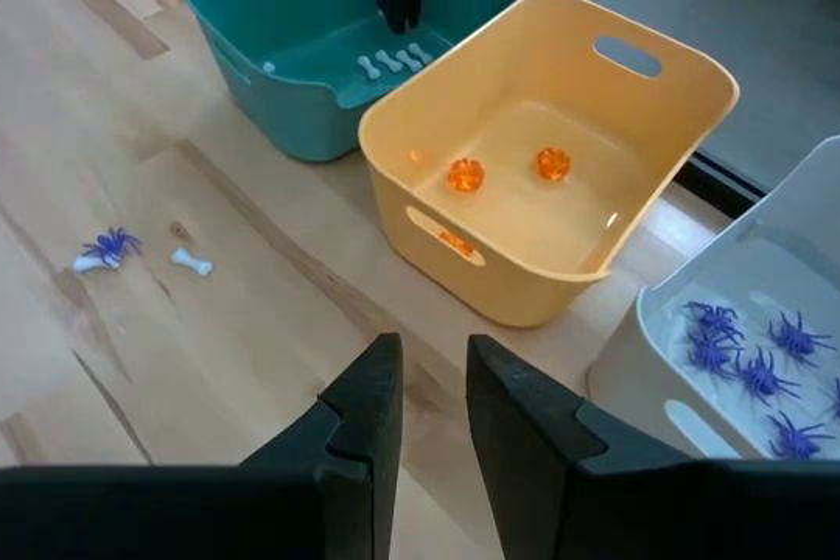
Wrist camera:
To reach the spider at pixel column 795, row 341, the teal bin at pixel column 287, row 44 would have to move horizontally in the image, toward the right.
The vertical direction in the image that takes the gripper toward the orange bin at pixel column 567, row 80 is up.
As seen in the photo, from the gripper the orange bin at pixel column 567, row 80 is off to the right.
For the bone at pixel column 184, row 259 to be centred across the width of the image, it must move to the right.
